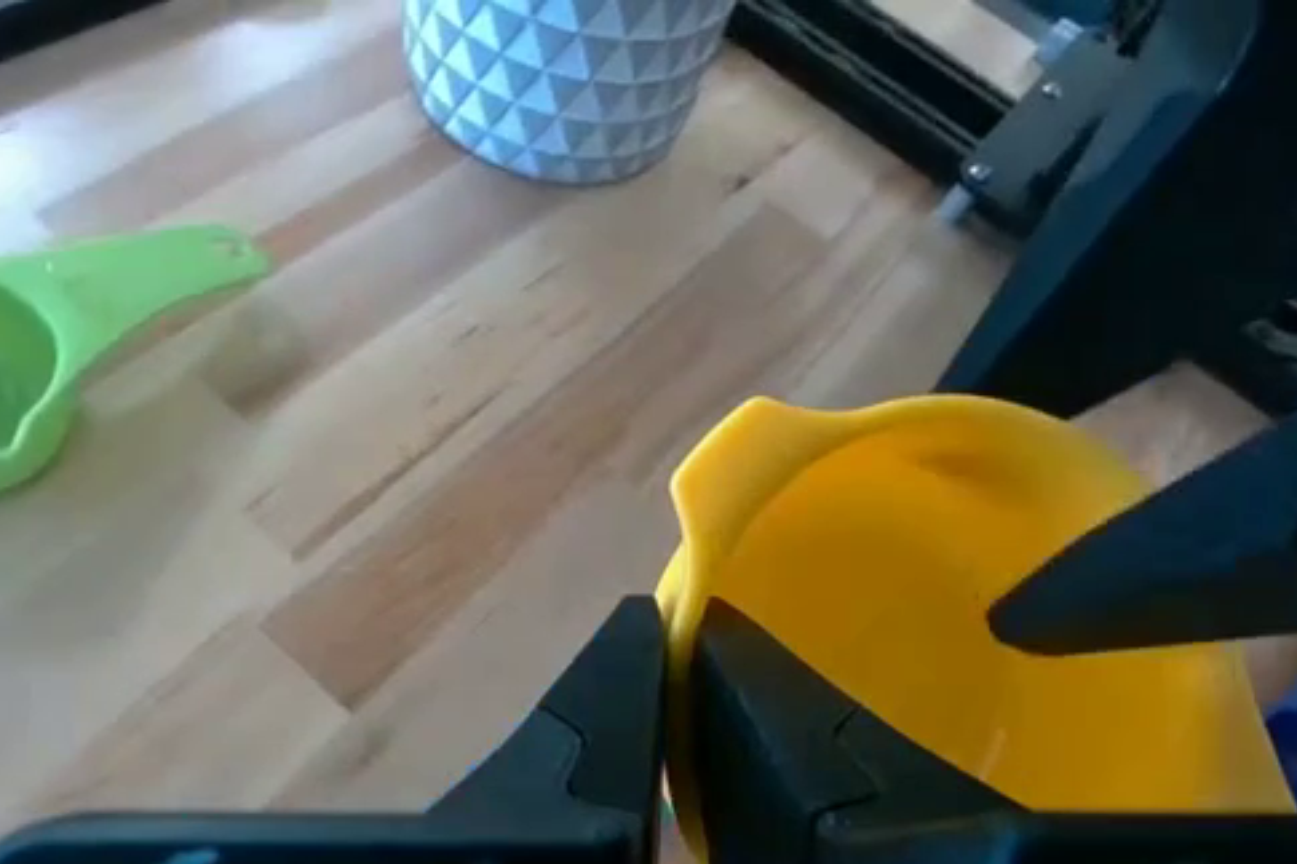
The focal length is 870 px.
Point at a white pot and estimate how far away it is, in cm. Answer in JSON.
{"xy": [552, 65], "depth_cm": 31.9}
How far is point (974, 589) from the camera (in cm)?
12.6
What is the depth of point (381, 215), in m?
0.338
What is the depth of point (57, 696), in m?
0.227
